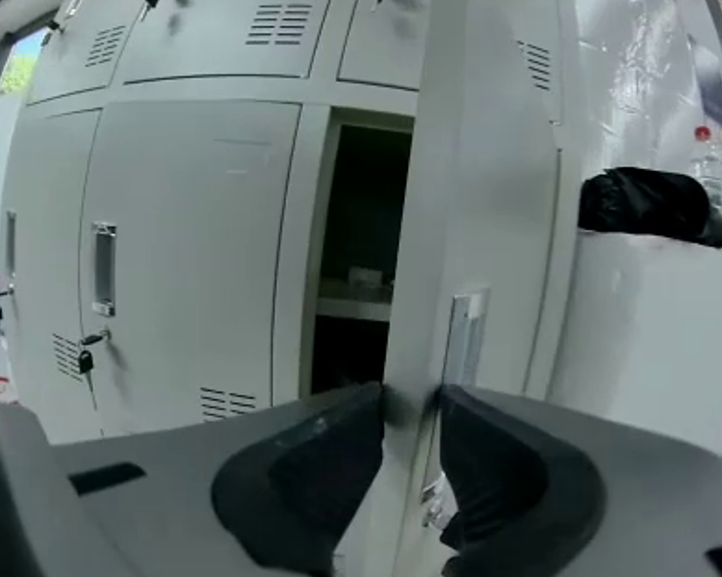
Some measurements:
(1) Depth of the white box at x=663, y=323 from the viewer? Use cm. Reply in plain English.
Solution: Looking through the camera, the white box at x=663, y=323 is about 23.5 cm away.
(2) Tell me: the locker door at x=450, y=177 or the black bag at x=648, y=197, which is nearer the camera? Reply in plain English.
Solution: Comparing the locker door at x=450, y=177 and the black bag at x=648, y=197, the smaller distance from the camera belongs to the locker door.
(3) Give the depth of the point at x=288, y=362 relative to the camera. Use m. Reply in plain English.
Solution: Measured from the camera, the point at x=288, y=362 is 0.310 m away.
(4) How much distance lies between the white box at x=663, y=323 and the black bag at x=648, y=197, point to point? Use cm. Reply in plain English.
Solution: Straight-line distance, the white box at x=663, y=323 to the black bag at x=648, y=197: 16.5 cm.
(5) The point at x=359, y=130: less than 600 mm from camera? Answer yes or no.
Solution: yes
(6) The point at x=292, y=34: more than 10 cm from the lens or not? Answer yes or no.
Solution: yes
